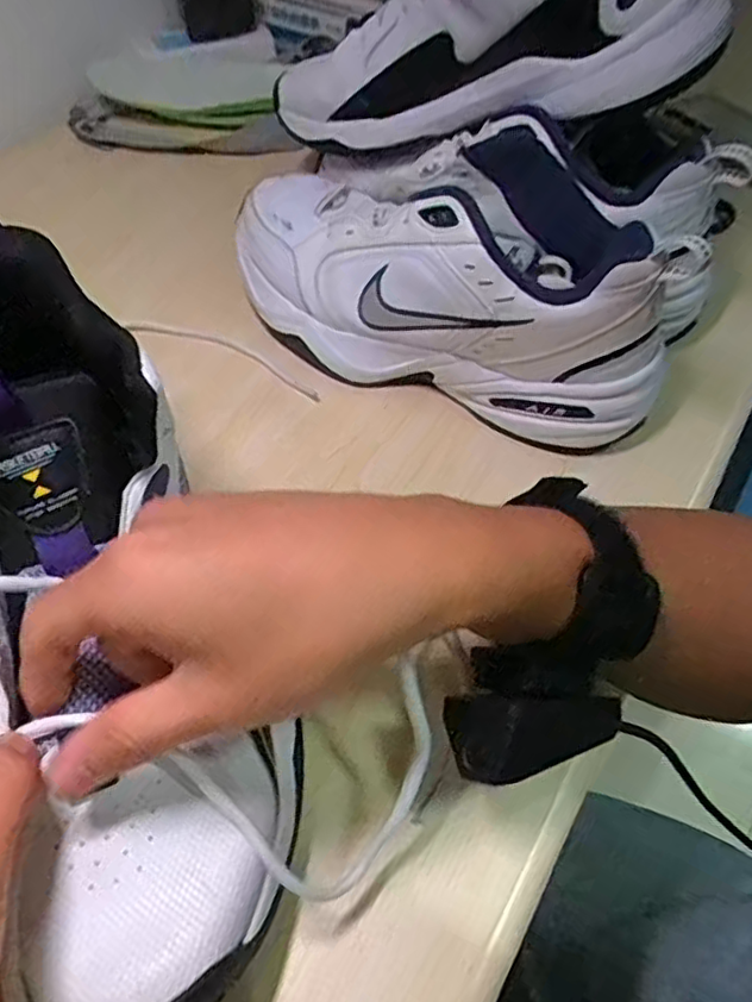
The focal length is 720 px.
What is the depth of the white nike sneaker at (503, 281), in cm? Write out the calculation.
Edge pixels: (240, 272), (709, 272)
True size across the view ≈ 27.0 cm
Size in the image = 709 - 240 = 469 px
Distance from the camera = focal length × true size / size in the image = 720 × 27.0 / 469 = 41.4 cm
